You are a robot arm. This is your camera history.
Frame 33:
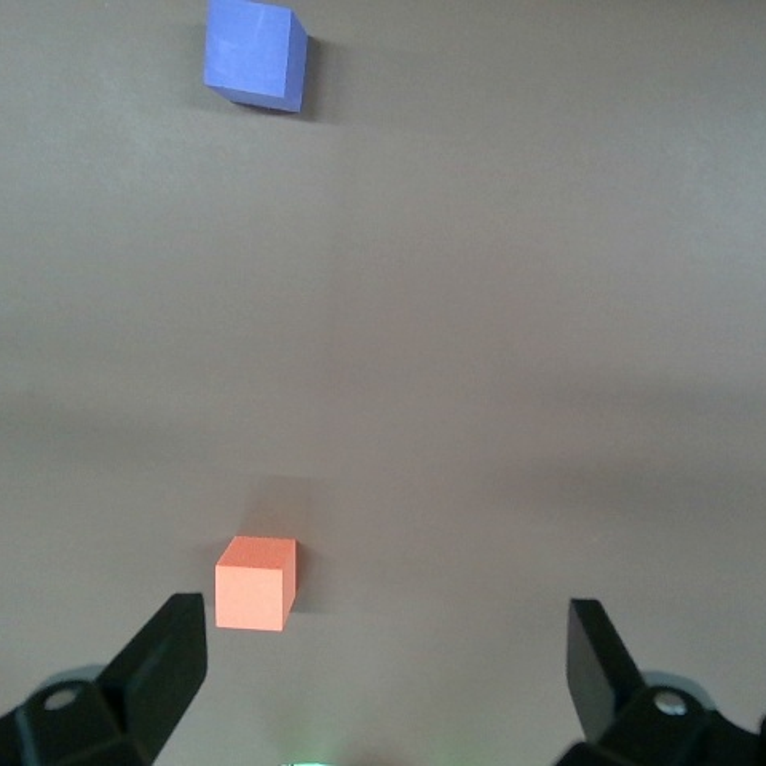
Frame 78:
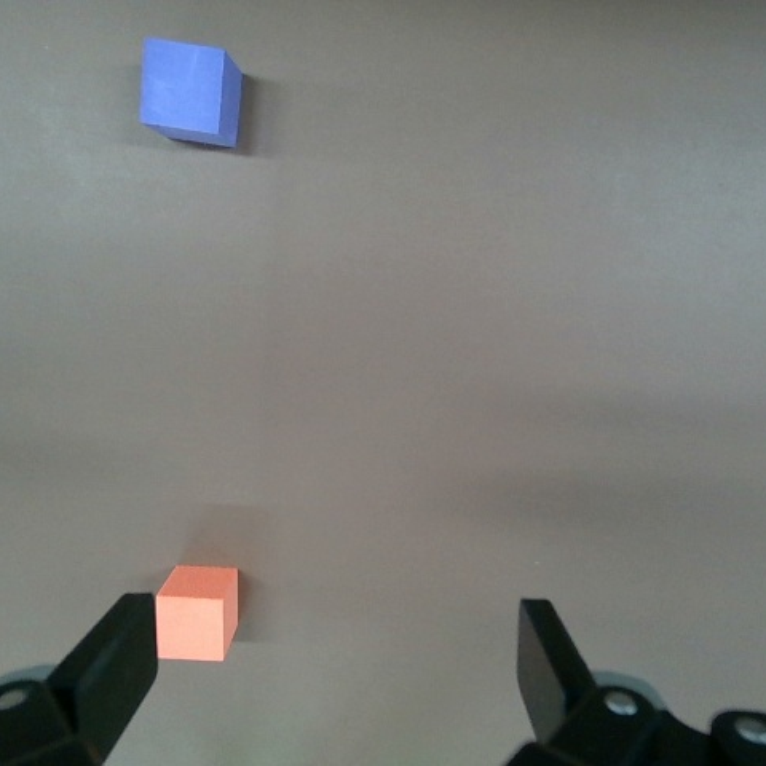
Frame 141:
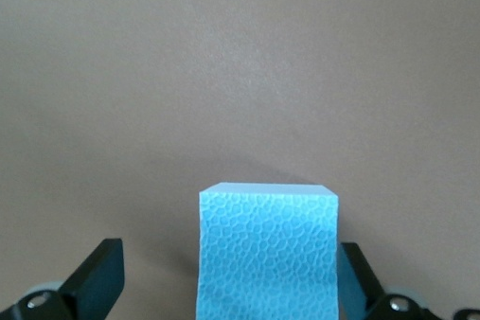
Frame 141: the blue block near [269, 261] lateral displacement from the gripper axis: 1.5 centimeters right
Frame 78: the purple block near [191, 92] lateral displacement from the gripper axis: 13.0 centimeters left
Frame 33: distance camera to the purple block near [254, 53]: 44.6 centimeters
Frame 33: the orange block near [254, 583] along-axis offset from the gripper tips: 36.9 centimeters
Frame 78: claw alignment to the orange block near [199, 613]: 15.0 centimeters left / 18.6 centimeters down
